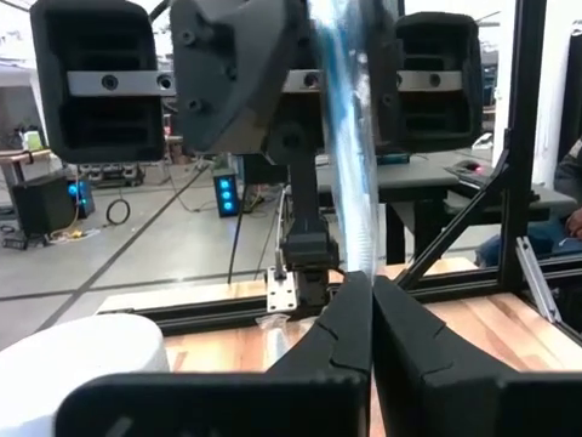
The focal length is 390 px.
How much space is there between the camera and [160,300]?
76.5cm

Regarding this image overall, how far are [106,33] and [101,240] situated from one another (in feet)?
13.398

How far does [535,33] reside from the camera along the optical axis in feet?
1.831

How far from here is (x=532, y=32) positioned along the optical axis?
55.7 centimetres

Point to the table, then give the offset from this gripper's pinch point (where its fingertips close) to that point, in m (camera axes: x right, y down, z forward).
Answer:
(486, 339), offset (0.269, 0.159, 0.445)

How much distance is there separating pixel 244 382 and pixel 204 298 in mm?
754

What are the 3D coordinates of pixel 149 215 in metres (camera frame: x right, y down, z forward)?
(-1.552, -0.033, 4.535)

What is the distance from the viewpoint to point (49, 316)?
8.446ft

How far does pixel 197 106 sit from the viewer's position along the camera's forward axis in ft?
0.493

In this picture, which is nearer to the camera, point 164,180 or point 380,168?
point 380,168

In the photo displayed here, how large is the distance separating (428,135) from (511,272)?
0.593m

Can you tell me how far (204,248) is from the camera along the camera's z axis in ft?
11.401

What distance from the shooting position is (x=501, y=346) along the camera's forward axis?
1.752 ft

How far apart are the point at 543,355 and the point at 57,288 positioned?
317.7 centimetres

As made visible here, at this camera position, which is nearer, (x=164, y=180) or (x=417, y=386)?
(x=417, y=386)

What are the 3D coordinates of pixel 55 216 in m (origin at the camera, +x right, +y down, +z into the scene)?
(-2.236, -0.017, 3.975)

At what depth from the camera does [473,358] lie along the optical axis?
0.059m

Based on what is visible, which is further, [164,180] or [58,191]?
[164,180]
